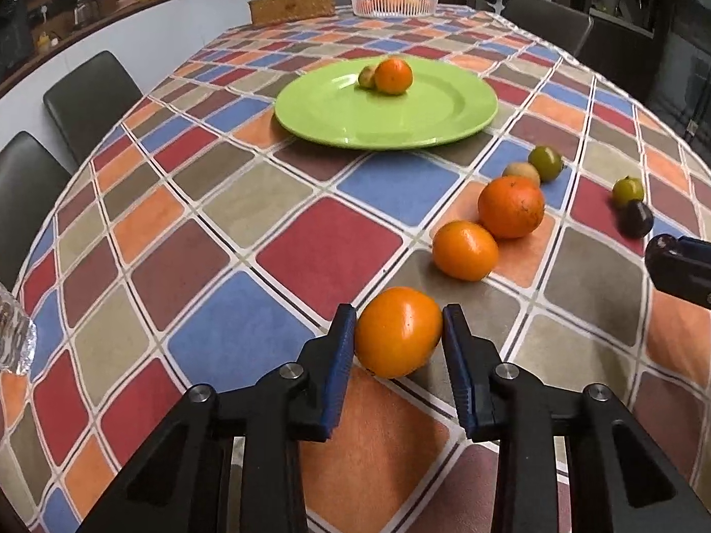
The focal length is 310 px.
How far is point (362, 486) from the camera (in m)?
0.098
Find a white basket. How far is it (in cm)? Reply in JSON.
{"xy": [389, 0], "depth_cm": 64.0}
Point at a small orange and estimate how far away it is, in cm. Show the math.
Pixel: (397, 333)
Endpoints: (373, 373), (420, 292)
Apparent size = √((420 - 373)² + (373 - 292)²) = 94 px
Actual size ≈ 3.6 cm
Depth = focal length · actual size / apparent size = 310 · 3.6 / 94 = 11.9 cm
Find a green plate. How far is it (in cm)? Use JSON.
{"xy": [446, 106], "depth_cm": 29.4}
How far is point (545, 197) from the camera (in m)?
0.214
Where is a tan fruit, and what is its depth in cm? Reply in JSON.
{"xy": [525, 170], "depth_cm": 19.6}
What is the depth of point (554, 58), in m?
0.497
